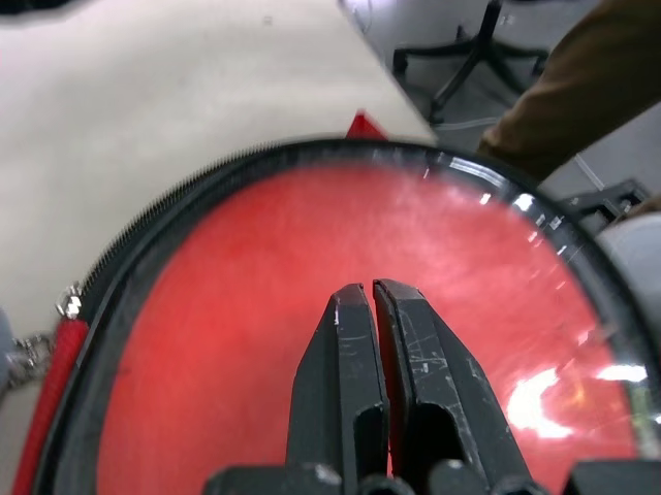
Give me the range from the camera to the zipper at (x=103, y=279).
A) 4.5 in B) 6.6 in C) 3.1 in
A)
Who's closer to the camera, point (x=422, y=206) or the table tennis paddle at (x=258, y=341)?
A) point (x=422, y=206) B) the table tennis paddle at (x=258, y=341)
B)
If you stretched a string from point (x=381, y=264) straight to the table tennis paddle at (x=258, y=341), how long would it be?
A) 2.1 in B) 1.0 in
A)
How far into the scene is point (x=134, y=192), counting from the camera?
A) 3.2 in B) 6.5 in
B)
